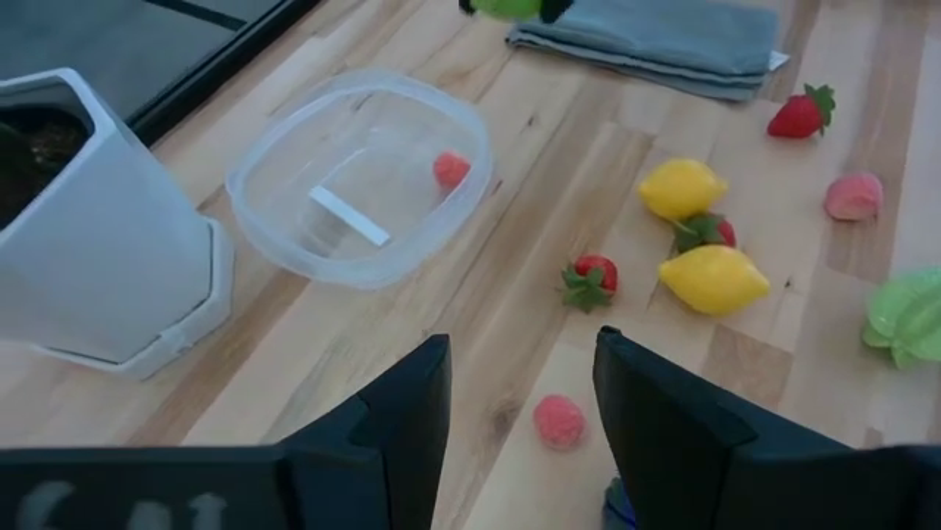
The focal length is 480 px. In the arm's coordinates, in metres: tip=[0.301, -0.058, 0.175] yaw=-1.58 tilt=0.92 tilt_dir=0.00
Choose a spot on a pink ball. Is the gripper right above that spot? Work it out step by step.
Pink ball: pixel (556, 414)
Spot straight below the gripper: (499, 485)
Offset right in the image ~ 0.032 m
Offset up in the image ~ 0.033 m
Image right, in the arm's axes = (cos(yaw), sin(yaw)) = (cos(-1.58), sin(-1.58)) = (-0.009, -1.000)
Image up, in the arm's axes = (-sin(yaw), cos(yaw)) = (1.000, -0.009)
Move = offset right * image right + offset up * image up = 0.032 * (-0.009, -1.000) + 0.033 * (1.000, -0.009) = (0.033, -0.032) m
Goal = tip + move = (0.301, -0.058) + (0.033, -0.032) = (0.334, -0.090) m
Length of the move = sqrt(0.033**2 + (-0.032)**2) = 0.046 m
Lined up (within 0.02 m)? 0.046 >= 0.02, so no
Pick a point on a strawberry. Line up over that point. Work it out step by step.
Strawberry: pixel (804, 115)
Spot straight below the gripper: (499, 485)
Offset right in the image ~ 0.241 m
Offset up in the image ~ 0.254 m
Image right, in the arm's axes = (cos(yaw), sin(yaw)) = (cos(-1.58), sin(-1.58)) = (-0.009, -1.000)
Image up, in the arm's axes = (-sin(yaw), cos(yaw)) = (1.000, -0.009)
Move = offset right * image right + offset up * image up = 0.241 * (-0.009, -1.000) + 0.254 * (1.000, -0.009) = (0.252, -0.243) m
Goal = tip + move = (0.301, -0.058) + (0.252, -0.243) = (0.553, -0.301) m
Length of the move = sqrt(0.252**2 + (-0.243)**2) = 0.350 m
Already lined up (within 0.02 m)? 0.350 >= 0.02, so no
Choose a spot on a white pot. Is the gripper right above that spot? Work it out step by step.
White pot: pixel (115, 259)
Spot straight below the gripper: (499, 485)
Offset right in the image ~ -0.203 m
Offset up in the image ~ 0.096 m
Image right, in the arm's axes = (cos(yaw), sin(yaw)) = (cos(-1.58), sin(-1.58)) = (-0.009, -1.000)
Image up, in the arm's axes = (-sin(yaw), cos(yaw)) = (1.000, -0.009)
Move = offset right * image right + offset up * image up = -0.203 * (-0.009, -1.000) + 0.096 * (1.000, -0.009) = (0.098, 0.202) m
Goal = tip + move = (0.301, -0.058) + (0.098, 0.202) = (0.399, 0.144) m
Length of the move = sqrt(0.098**2 + 0.202**2) = 0.225 m
Lined up (within 0.02 m)? 0.225 >= 0.02, so no
